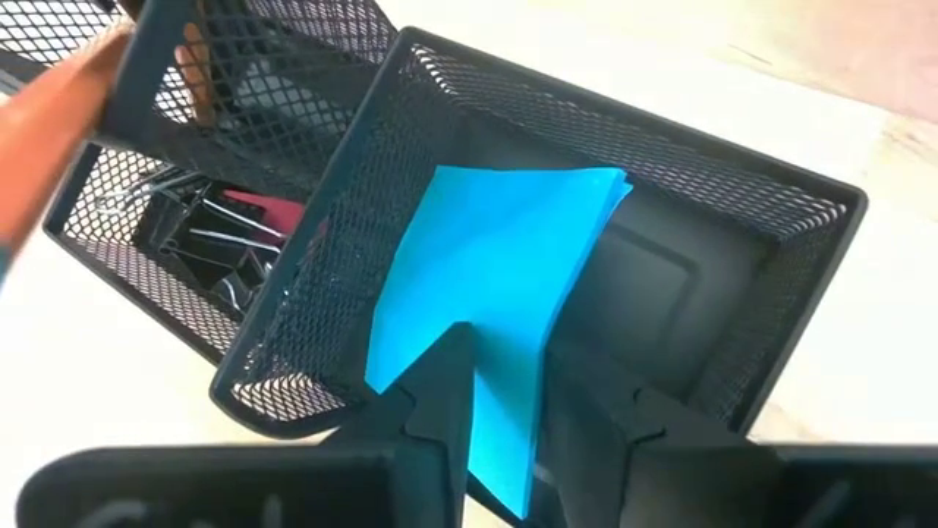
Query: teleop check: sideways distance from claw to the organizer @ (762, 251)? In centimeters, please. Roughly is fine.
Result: Right 7 cm
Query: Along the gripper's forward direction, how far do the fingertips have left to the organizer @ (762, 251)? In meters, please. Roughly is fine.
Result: Approximately 0.03 m
